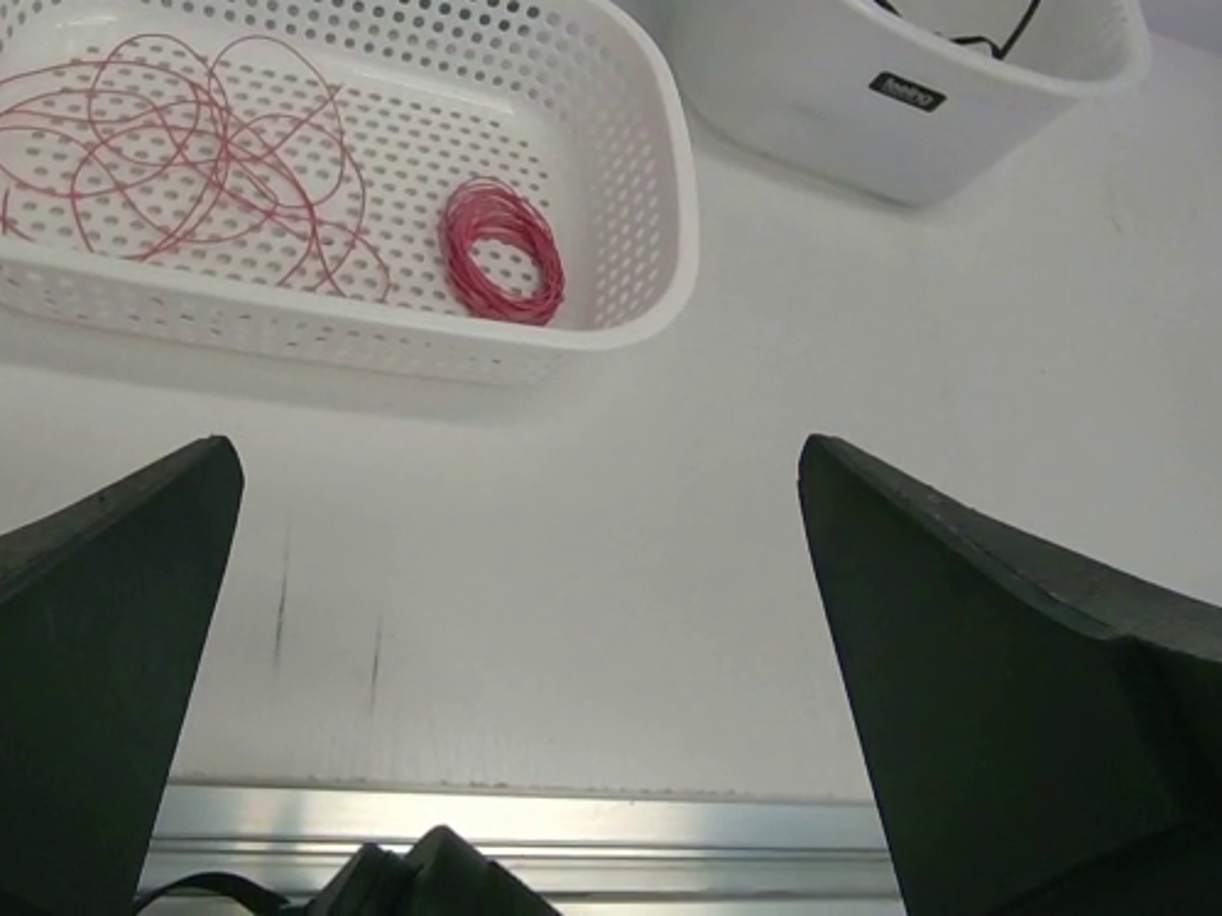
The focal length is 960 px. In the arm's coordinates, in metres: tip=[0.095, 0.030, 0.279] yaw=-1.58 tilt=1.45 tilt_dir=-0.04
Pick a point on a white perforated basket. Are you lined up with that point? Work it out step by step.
White perforated basket: at (476, 64)
Spot straight below the gripper: (317, 745)
Offset right in the image ≈ 0.045 m
Offset up in the image ≈ 0.370 m
Image right, in the arm's axes = (cos(yaw), sin(yaw)) = (cos(-1.58), sin(-1.58)) = (-0.009, -1.000)
Image up, in the arm's axes = (-sin(yaw), cos(yaw)) = (1.000, -0.009)
Move = offset right * image right + offset up * image up = 0.045 * (-0.009, -1.000) + 0.370 * (1.000, -0.009) = (0.370, -0.048) m
New position = tip + move = (0.095, 0.030) + (0.370, -0.048) = (0.465, -0.018) m
Distance to move = sqrt(0.370^2 + (-0.048)^2) = 0.373 m
Lined up (within 0.02 m)? 0.373 >= 0.02, so no
